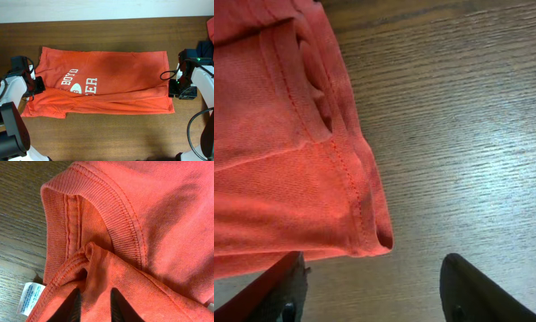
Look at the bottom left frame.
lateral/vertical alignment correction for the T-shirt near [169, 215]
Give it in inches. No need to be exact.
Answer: 2 right, 2 up
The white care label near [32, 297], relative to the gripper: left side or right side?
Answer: left
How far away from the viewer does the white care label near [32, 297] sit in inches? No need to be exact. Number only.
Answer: 5
